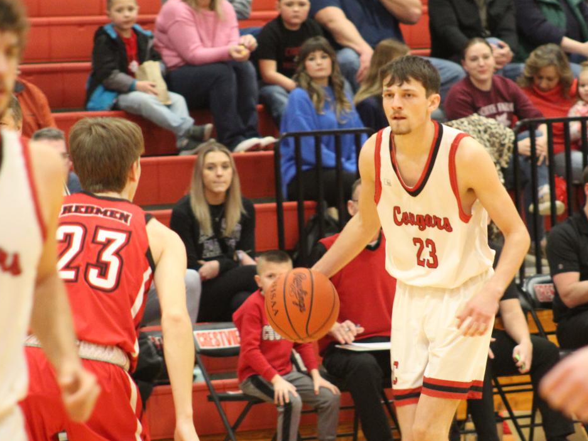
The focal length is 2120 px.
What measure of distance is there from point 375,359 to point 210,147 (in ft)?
6.08

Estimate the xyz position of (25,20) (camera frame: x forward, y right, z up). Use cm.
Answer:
(519, -66, 49)

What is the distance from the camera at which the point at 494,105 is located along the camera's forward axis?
16.0 m

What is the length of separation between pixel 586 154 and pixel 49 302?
10399mm

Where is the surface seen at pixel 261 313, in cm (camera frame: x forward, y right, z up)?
(1240, -19, -55)

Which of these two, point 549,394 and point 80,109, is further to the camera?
point 80,109

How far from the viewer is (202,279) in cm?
1335

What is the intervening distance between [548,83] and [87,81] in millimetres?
3697

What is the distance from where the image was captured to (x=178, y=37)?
1569 centimetres

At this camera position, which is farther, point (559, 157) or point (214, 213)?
point (559, 157)

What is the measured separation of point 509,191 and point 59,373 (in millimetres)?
10921

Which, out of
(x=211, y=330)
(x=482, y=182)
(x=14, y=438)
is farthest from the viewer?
(x=211, y=330)

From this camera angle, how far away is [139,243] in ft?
24.4

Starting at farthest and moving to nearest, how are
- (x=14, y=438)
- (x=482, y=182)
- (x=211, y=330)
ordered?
(x=211, y=330), (x=482, y=182), (x=14, y=438)

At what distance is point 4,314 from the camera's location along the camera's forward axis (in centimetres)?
525

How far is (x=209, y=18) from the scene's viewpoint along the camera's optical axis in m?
15.9

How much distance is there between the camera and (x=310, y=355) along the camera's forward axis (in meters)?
12.7

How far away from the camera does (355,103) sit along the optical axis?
51.7ft

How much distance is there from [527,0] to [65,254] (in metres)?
11.7

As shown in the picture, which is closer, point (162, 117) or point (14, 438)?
point (14, 438)

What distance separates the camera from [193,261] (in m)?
13.4

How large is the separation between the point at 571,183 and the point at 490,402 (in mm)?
3259

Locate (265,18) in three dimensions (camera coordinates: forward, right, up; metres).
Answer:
(19.21, -0.26, 1.83)
